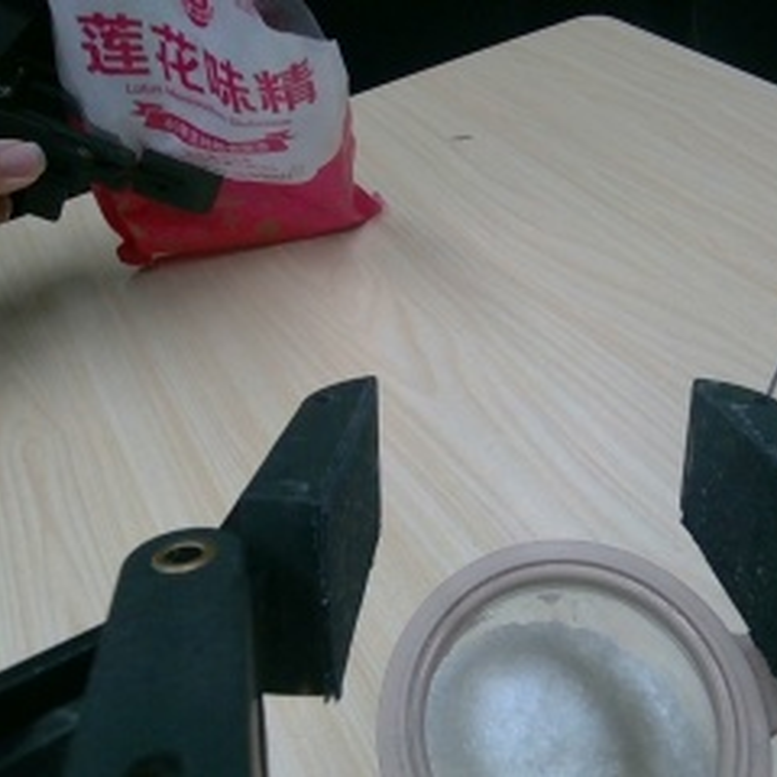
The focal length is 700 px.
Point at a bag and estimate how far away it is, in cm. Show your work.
Pixel: (205, 79)
Edges: (110, 133), (345, 86)
Size in pixels = √((345 - 110)² + (133 - 86)²) = 240 px
Actual size ≈ 11.3 cm
Depth = focal length · actual size / size in pixels = 700 · 11.3 / 240 = 33.0 cm
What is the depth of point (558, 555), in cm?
16.7
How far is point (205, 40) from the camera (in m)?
0.31
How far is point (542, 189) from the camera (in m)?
0.44
